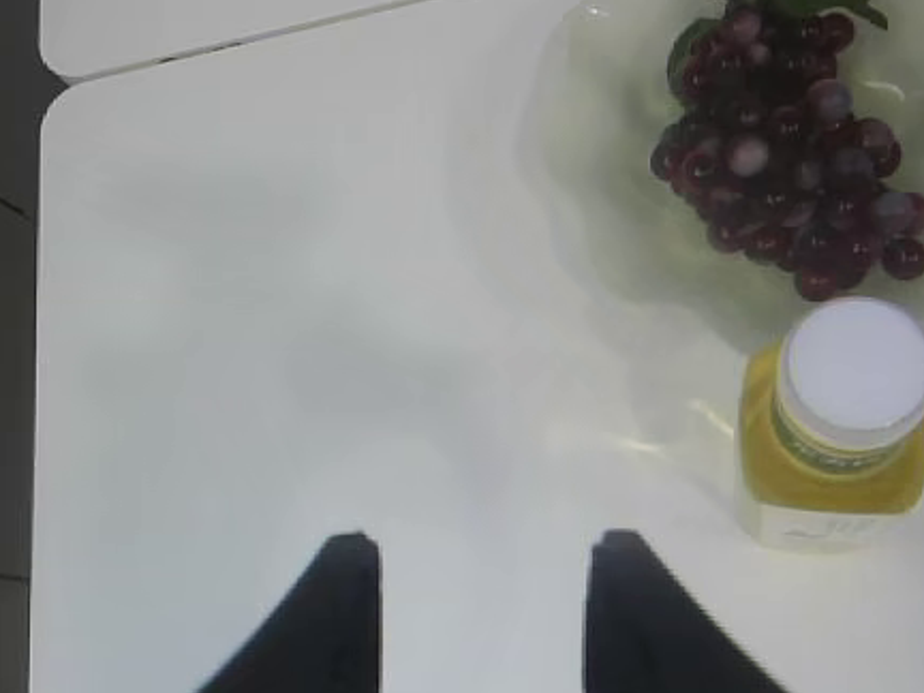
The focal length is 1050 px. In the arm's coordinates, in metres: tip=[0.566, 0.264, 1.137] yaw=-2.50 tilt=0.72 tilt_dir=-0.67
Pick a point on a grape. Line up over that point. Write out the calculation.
Grape: pixel (903, 255)
Where the gripper would land: (653, 668)
Error right in the image ≈ 0.116 m
Error up in the image ≈ 0.168 m
Image right, in the arm's axes = (cos(yaw), sin(yaw)) = (cos(-2.50), sin(-2.50)) = (-0.801, -0.598)
Image up, in the arm's axes = (-sin(yaw), cos(yaw)) = (0.598, -0.801)
Move = error right · image right + error up · image up = 0.116 · (-0.801, -0.598) + 0.168 · (0.598, -0.801) = (0.008, -0.204) m
Goal = tip + move = (0.566, 0.264) + (0.008, -0.204) = (0.574, 0.060) m
Distance to move = √(0.008² + (-0.204)²) = 0.204 m
Lined up to begin with (within 0.02 m)? 0.204 ≥ 0.02, so no
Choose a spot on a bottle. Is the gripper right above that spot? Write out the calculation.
Bottle: pixel (837, 428)
Where the gripper would land: (653, 668)
Error right in the image ≈ 0.063 m
Error up in the image ≈ 0.059 m
Image right, in the arm's axes = (cos(yaw), sin(yaw)) = (cos(-2.50), sin(-2.50)) = (-0.801, -0.598)
Image up, in the arm's axes = (-sin(yaw), cos(yaw)) = (0.598, -0.801)
Move = error right · image right + error up · image up = 0.063 · (-0.801, -0.598) + 0.059 · (0.598, -0.801) = (-0.015, -0.085) m
Goal = tip + move = (0.566, 0.264) + (-0.015, -0.085) = (0.551, 0.179) m
Distance to move = √((-0.015)² + (-0.085)²) = 0.086 m
Lined up (within 0.02 m)? 0.086 ≥ 0.02, so no
